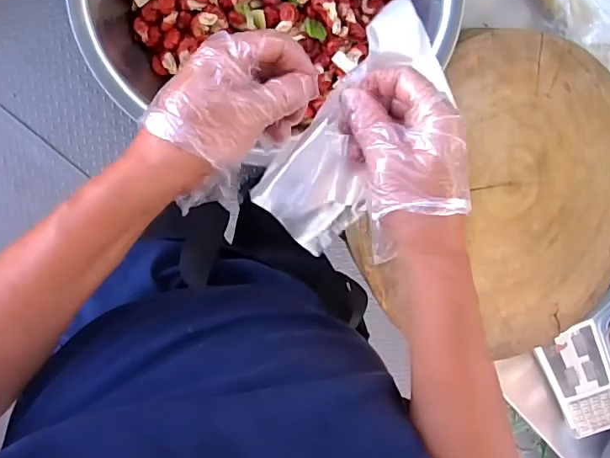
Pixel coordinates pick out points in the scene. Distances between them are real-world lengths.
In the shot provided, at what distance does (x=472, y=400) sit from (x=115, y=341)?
0.246m

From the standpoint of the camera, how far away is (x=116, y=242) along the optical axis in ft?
1.068

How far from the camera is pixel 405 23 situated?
317 millimetres

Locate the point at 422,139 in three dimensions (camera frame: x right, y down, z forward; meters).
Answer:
(0.072, -0.056, 0.312)

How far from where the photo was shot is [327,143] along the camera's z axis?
1.105 ft

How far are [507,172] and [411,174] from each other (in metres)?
0.305

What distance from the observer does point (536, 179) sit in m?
0.570

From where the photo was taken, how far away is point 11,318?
284 mm

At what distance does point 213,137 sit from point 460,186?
0.507ft

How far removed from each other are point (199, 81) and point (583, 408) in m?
0.838

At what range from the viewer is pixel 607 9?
487mm

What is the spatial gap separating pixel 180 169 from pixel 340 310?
225 millimetres

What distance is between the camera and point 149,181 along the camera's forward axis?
30.7 centimetres

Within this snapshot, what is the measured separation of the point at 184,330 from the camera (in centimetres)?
32.5

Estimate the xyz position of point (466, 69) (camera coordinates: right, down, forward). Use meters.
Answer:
(0.172, -0.170, 0.510)

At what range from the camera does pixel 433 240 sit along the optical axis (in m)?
0.317

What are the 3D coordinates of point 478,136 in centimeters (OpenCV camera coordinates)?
(19.0, -10.3, 53.9)
